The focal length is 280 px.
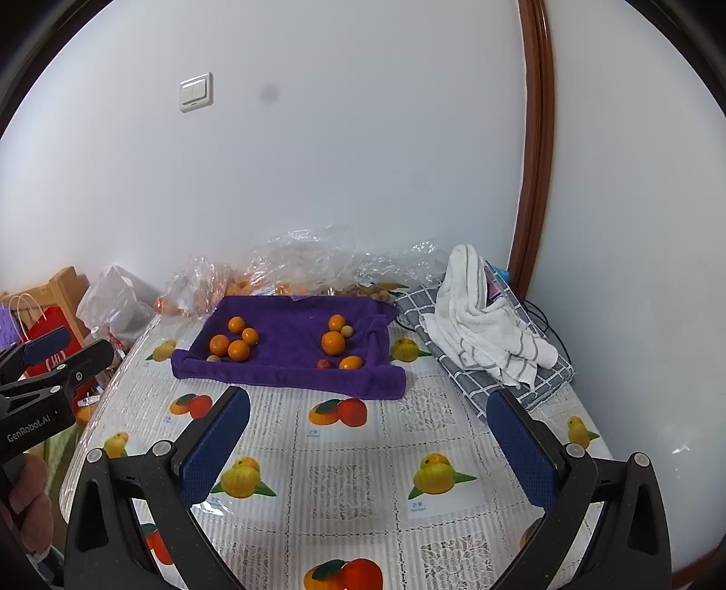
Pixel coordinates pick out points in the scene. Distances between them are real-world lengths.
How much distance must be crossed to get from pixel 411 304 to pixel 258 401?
1.094ft

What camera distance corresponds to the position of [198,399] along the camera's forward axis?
0.382 m

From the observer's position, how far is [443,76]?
437 mm

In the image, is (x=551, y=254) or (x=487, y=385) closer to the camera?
(x=487, y=385)

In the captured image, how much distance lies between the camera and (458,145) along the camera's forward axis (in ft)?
1.746

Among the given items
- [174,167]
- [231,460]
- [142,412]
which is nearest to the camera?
[231,460]

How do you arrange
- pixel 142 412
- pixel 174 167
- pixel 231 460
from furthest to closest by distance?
pixel 174 167
pixel 142 412
pixel 231 460

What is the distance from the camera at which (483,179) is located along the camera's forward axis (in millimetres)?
577

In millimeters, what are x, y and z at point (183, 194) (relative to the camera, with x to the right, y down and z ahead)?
(-456, -281, 539)

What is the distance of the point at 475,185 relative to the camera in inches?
23.02

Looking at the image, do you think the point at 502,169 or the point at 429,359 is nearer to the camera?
the point at 429,359

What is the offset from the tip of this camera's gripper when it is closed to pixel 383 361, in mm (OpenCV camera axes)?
(23, 47, 315)

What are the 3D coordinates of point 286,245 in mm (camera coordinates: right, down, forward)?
(-189, -145, 609)

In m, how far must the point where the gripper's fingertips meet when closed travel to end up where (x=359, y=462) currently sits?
0.245

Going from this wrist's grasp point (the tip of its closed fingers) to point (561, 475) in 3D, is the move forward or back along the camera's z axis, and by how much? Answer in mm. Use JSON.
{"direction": "back", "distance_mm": 74}

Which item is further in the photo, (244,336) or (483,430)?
(244,336)

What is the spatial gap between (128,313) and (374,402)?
0.694 meters

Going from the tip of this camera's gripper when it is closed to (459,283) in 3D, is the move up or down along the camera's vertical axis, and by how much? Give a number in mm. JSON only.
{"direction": "up", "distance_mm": 81}

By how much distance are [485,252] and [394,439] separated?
1.773 ft

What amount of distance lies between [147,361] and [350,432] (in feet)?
1.449

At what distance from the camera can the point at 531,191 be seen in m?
0.556

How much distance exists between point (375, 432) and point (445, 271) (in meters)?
0.372

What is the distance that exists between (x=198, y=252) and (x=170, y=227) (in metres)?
0.111

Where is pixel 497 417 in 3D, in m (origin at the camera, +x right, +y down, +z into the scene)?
(0.052, 0.044, 0.099)

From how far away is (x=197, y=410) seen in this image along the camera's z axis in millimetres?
364

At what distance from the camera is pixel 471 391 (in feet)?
1.227

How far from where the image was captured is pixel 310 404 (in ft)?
1.287
